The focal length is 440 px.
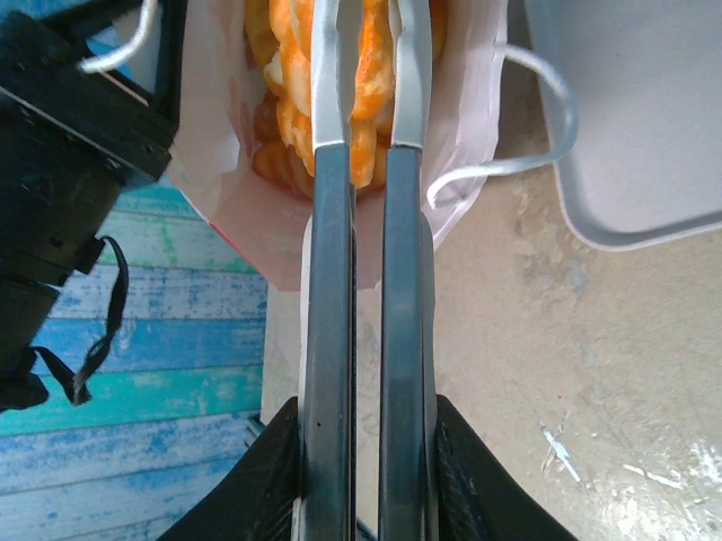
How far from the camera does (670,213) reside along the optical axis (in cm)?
21.3

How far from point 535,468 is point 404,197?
0.252 m

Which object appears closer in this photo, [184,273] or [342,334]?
[342,334]

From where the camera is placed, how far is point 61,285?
18.5cm

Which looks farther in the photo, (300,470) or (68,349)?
(68,349)

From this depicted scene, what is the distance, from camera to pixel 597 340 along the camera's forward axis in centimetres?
24.4

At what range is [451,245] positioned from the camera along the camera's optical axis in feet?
1.150

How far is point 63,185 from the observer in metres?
0.174

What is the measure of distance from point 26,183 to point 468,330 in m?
0.276

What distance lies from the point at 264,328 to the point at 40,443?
0.356 meters

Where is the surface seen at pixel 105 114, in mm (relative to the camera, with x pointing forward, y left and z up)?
(162, 95, 57)

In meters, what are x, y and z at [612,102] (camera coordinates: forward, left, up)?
(0.242, -0.138, 0.092)

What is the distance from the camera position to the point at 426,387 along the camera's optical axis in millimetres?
79

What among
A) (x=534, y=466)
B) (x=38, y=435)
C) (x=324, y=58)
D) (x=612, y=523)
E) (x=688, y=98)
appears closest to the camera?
(x=324, y=58)

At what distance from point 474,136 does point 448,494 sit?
0.164 meters

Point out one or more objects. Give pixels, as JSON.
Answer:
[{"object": "cord handle", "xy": [542, 123]}]

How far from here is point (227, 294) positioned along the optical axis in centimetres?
74.5

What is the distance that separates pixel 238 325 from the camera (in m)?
0.757
